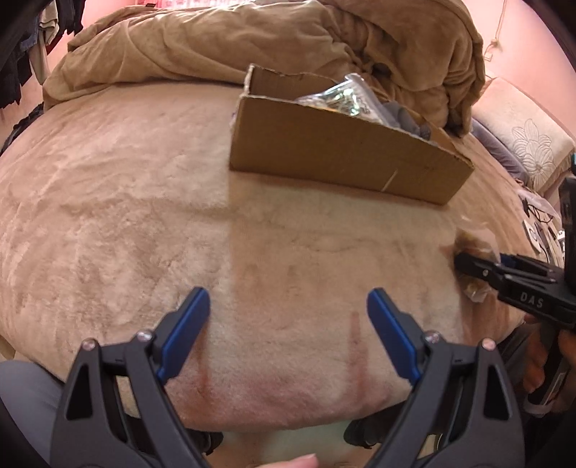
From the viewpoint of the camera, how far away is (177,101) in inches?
10.27

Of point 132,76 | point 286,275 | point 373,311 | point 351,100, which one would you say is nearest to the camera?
point 373,311

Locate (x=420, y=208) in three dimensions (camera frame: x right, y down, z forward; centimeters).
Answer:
(14.5, -2.6, 20.7)

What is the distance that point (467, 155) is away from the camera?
455 millimetres

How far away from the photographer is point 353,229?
6.62 inches

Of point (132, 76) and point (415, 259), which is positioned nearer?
point (415, 259)

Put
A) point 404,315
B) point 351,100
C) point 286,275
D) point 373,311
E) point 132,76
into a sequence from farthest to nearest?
1. point 132,76
2. point 351,100
3. point 286,275
4. point 373,311
5. point 404,315

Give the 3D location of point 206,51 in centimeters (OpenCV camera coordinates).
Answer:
(-14.7, -33.4, 28.5)

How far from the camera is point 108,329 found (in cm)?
9.0

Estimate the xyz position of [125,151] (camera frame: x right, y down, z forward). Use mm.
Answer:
(-163, -83, 169)

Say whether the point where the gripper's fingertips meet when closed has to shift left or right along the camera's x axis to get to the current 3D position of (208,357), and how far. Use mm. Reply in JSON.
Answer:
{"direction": "left", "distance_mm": 42}

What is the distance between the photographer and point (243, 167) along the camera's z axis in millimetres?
171

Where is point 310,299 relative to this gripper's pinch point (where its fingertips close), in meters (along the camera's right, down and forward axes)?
(0.015, 0.006, 0.001)

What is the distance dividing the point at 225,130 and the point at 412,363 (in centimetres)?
24.7

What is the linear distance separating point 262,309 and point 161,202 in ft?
0.337

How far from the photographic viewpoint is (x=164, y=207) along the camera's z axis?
140 millimetres

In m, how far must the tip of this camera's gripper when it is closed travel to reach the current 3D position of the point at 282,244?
0.032

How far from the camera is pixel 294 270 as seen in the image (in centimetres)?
14.0

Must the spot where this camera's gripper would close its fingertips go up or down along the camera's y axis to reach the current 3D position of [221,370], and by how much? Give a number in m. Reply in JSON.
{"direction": "down", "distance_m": 0.041}

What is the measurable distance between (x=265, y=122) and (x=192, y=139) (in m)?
0.102

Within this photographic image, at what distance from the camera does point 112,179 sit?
0.475 feet

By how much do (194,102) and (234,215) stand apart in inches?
9.07

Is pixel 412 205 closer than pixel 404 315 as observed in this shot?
No

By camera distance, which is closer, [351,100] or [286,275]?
[286,275]

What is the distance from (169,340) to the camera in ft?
0.228

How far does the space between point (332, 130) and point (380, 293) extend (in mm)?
113

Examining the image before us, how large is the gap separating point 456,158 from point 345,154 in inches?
4.84
